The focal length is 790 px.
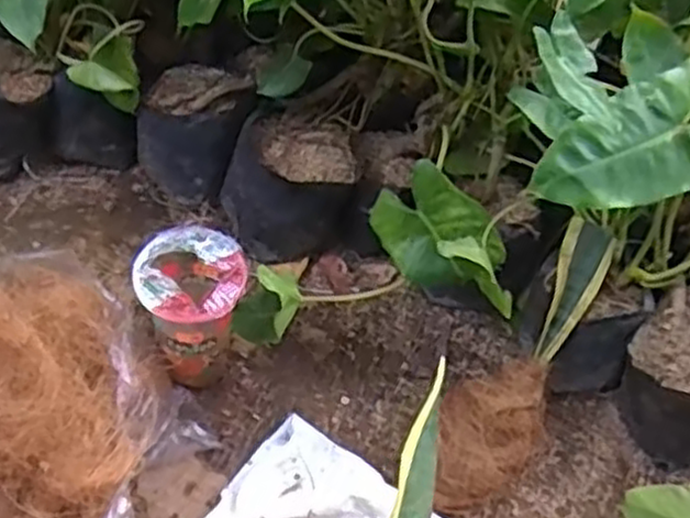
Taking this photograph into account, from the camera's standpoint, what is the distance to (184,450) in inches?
27.83

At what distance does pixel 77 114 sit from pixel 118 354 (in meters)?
0.307

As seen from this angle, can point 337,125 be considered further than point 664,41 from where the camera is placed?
Yes

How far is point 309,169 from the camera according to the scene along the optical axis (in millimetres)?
780

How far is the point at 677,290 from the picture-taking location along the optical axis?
0.721 m

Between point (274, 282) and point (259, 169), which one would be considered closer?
point (274, 282)

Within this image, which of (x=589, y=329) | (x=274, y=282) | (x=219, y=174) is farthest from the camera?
(x=219, y=174)

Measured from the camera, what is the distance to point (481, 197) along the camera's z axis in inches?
30.37

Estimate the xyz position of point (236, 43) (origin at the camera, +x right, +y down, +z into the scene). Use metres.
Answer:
(-0.119, -0.236, 0.863)

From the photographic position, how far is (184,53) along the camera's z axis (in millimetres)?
886

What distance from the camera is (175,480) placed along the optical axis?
699 millimetres

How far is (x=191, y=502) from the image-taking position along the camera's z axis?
69.3 centimetres

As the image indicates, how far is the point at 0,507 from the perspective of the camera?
0.552 meters

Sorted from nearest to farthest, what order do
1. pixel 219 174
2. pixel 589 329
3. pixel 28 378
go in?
pixel 28 378 → pixel 589 329 → pixel 219 174

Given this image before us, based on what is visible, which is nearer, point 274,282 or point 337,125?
point 274,282

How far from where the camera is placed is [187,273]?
2.317 ft

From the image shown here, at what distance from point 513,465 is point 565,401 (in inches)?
4.79

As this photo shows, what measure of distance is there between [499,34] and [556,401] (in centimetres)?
35.1

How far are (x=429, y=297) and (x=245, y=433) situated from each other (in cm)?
23.8

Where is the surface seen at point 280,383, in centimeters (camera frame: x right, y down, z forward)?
(-6.3, 12.1, 77.3)

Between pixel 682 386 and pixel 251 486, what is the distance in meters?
0.375

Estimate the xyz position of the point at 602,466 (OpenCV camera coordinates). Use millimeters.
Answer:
(238, 193, 755)

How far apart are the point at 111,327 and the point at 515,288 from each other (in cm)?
40.0
